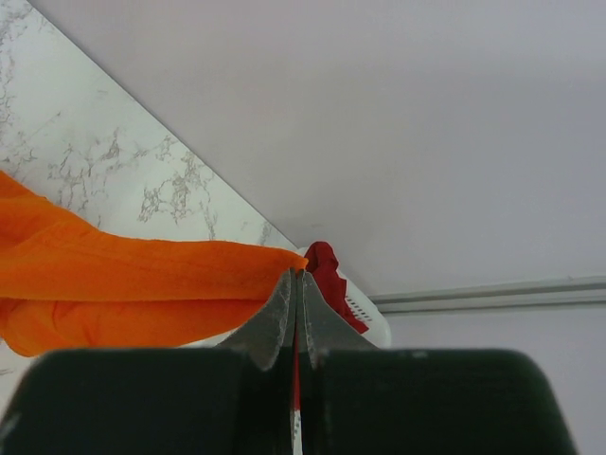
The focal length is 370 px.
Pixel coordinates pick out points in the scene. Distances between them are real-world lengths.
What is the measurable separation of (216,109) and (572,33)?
1.229 ft

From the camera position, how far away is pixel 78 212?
438 millimetres

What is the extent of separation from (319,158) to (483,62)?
0.216 metres

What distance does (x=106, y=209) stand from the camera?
1.513 feet

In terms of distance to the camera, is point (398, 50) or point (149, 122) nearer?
point (398, 50)

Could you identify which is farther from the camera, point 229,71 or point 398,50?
point 229,71

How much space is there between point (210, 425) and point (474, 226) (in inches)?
19.30

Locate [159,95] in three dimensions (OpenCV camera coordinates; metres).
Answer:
(-0.192, -0.180, 0.498)

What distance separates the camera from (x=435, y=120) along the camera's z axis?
375 mm

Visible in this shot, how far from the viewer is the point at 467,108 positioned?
35.3 centimetres

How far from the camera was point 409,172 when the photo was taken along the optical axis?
44.0cm

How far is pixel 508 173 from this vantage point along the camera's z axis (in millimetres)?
391

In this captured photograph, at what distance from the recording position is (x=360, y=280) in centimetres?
67.7

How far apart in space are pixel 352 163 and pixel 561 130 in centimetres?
21.6

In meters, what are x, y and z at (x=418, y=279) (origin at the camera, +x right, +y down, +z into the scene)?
(0.190, 0.083, 0.603)

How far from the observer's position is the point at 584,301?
0.465 meters

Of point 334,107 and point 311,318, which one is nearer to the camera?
point 311,318

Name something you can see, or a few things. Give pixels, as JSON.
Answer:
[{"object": "orange t-shirt", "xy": [123, 284]}]
